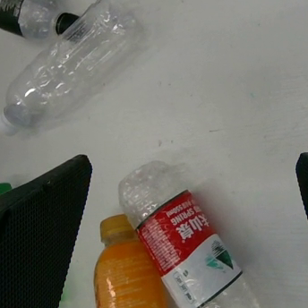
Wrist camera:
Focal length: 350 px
The distance from the fingertips to the red-labelled bottle at (181, 244) is 0.170 m.
